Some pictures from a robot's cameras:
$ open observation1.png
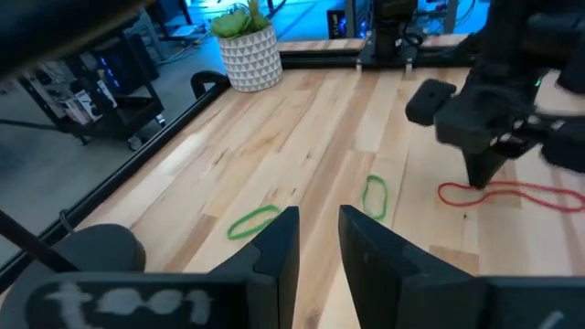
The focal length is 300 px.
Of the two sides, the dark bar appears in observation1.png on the left.
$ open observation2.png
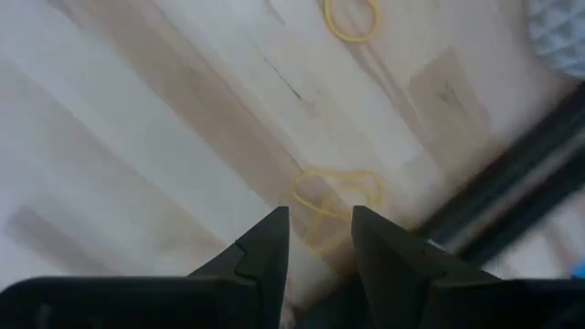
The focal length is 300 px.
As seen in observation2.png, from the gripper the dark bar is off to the right.
